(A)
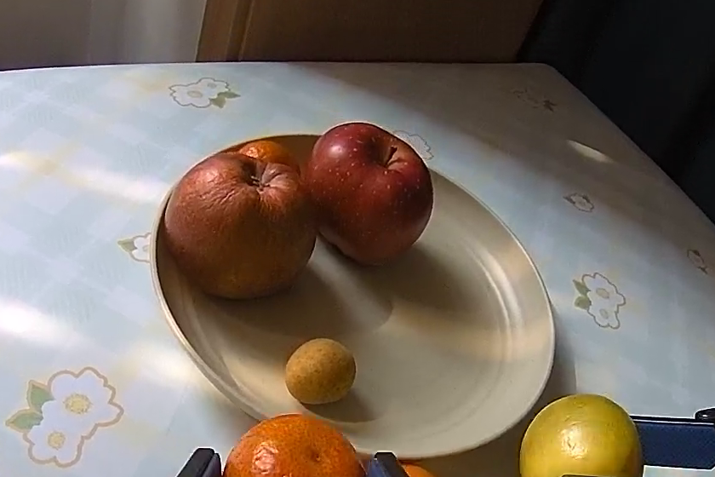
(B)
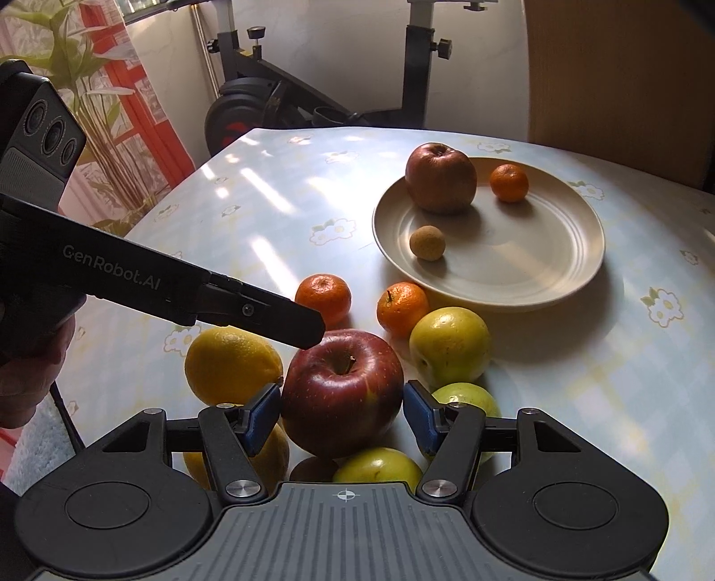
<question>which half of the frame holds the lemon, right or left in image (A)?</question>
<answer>right</answer>
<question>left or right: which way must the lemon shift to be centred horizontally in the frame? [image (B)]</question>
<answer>right</answer>
